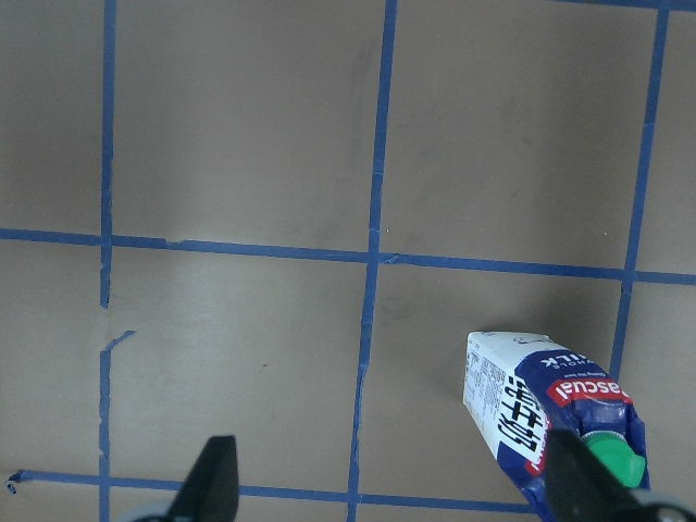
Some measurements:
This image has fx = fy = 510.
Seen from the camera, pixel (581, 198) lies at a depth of 456mm.
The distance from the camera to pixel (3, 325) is 475mm.
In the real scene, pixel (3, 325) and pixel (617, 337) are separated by 577mm, point to point.
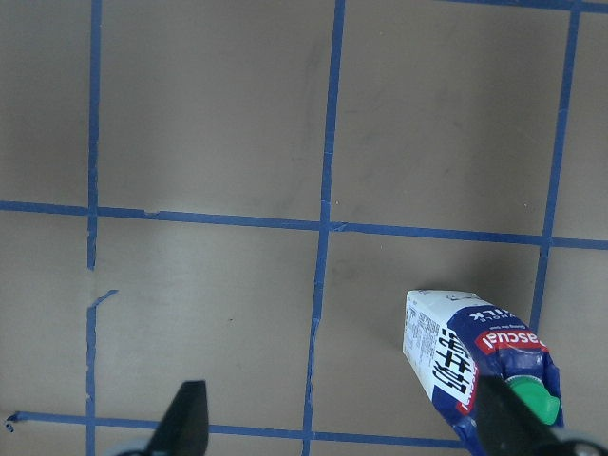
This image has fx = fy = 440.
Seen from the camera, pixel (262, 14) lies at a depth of 439mm.
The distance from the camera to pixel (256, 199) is 464mm.
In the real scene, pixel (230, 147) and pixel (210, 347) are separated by 217mm, point to point.
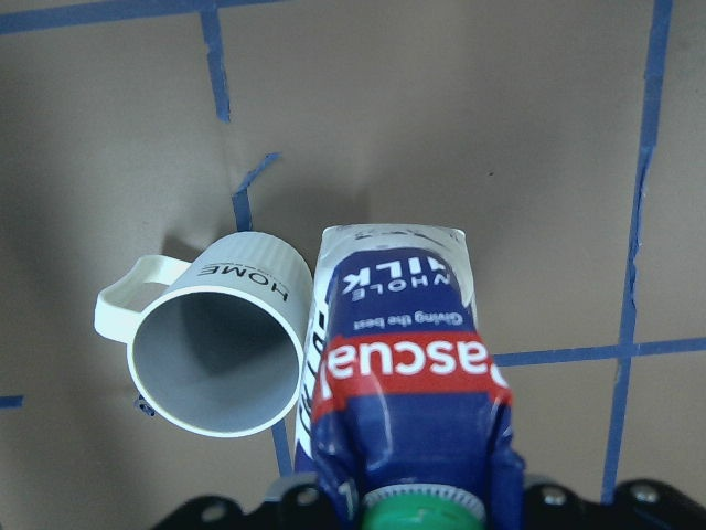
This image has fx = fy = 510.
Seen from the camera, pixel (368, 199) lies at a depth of 313mm.
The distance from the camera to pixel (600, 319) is 341mm.
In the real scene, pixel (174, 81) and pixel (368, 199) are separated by 129mm, point to point.
